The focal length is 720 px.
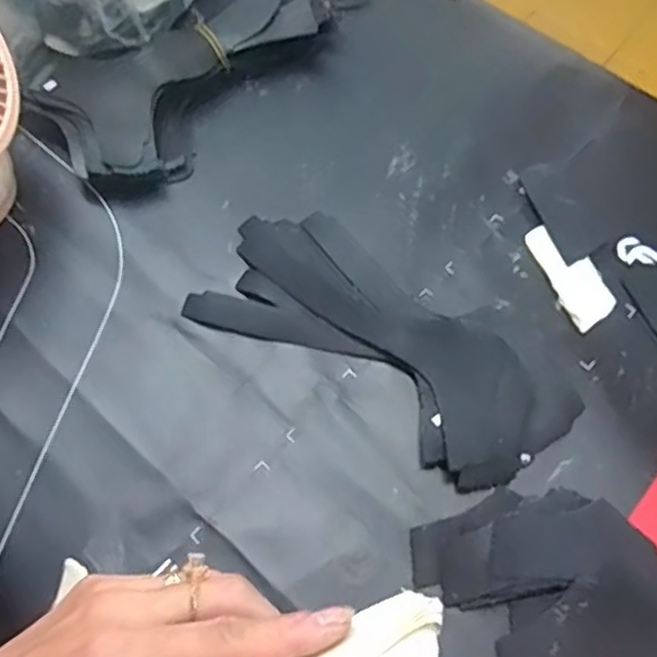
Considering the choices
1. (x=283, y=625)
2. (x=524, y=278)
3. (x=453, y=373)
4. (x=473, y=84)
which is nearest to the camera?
(x=283, y=625)

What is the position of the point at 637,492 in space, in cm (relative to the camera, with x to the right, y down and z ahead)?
(16.0, 8.5, 38.0)

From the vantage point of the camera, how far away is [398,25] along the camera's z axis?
521 mm

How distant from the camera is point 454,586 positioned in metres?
0.354

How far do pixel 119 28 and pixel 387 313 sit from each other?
0.262 metres

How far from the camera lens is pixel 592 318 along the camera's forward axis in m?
0.423

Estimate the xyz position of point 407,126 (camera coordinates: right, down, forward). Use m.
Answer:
(0.052, -0.134, 0.479)

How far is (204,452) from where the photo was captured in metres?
0.377

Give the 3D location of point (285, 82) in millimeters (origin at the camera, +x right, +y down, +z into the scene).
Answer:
(-30, -170, 495)

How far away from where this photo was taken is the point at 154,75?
0.453m

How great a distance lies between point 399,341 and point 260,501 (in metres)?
0.116

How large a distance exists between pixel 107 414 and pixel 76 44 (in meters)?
0.256

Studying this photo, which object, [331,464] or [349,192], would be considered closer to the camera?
[331,464]

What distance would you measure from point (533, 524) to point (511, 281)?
0.477 feet

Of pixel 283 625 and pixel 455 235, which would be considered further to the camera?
pixel 455 235

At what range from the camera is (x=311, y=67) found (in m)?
0.501

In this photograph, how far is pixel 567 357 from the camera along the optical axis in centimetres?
41.2

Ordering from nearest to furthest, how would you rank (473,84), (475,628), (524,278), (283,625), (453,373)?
(283,625) → (475,628) → (453,373) → (524,278) → (473,84)

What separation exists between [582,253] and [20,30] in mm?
398

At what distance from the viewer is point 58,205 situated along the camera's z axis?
1.454 ft

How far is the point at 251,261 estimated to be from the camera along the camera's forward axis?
1.404 feet

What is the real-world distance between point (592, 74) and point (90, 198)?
35.4cm
